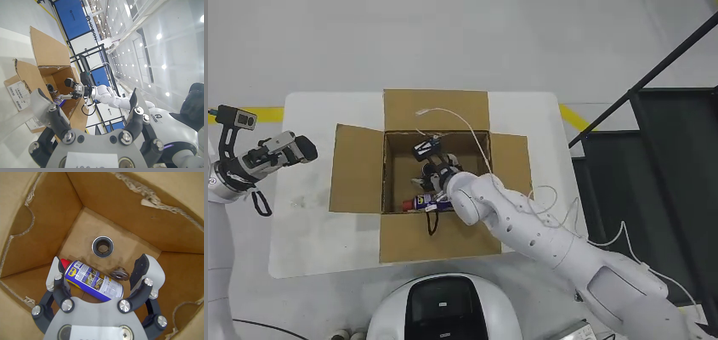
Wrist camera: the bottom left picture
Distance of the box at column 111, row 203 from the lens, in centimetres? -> approx. 14.8 centimetres
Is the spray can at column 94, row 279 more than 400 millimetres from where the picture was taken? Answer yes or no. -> no
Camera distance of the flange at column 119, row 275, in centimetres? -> approx. 21.6 centimetres
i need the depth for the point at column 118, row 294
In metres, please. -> approx. 0.190 metres
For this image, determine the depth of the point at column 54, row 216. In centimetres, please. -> approx. 16.3 centimetres
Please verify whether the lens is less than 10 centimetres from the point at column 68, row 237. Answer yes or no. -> no
